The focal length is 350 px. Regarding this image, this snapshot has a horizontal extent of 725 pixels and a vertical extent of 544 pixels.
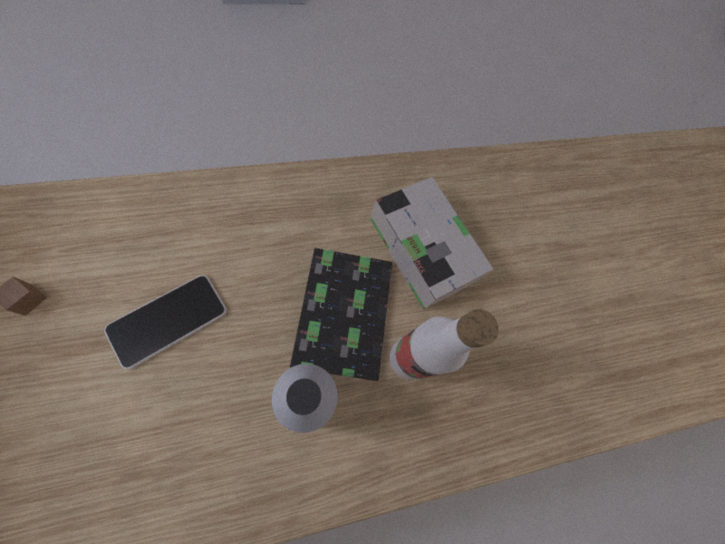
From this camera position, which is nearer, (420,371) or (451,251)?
(420,371)

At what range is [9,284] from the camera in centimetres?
44.3

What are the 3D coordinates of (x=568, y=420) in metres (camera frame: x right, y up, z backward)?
(0.296, -0.213, -0.508)

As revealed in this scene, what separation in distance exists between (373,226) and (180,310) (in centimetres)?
30.9

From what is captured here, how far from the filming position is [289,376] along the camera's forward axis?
347 millimetres

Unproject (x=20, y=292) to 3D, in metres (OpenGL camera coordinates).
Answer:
(-0.427, -0.025, -0.441)

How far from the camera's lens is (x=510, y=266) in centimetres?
58.2

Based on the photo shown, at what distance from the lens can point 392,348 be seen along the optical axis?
0.498 metres

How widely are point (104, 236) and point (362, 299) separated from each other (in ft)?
1.259

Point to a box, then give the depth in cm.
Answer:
(429, 242), 50.9 cm

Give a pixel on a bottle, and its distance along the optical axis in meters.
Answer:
(441, 344), 0.341 meters

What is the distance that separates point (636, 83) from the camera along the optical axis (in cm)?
179.1

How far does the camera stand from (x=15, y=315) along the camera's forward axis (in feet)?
1.508

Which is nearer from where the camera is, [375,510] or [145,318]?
[375,510]

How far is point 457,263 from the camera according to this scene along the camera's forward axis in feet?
1.651

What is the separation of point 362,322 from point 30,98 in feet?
5.356

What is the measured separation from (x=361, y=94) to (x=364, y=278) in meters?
1.262

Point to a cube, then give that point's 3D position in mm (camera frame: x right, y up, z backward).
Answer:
[20,296], at (-426, -31, -439)

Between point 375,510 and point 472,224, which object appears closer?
point 375,510

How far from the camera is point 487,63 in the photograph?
1696 millimetres
